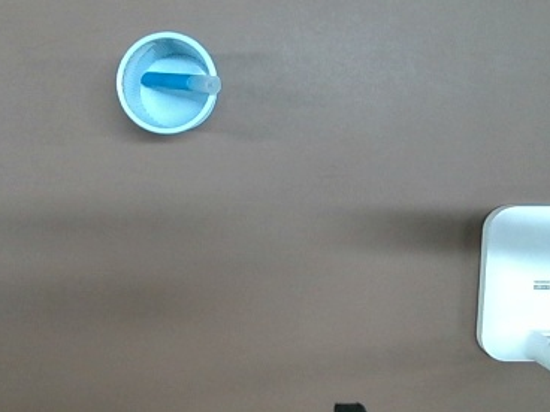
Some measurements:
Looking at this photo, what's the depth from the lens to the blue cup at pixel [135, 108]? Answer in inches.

about 21.1 inches

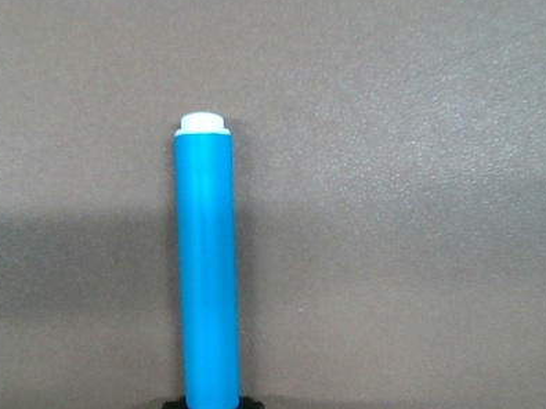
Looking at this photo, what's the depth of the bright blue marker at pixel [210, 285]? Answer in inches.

about 5.4 inches

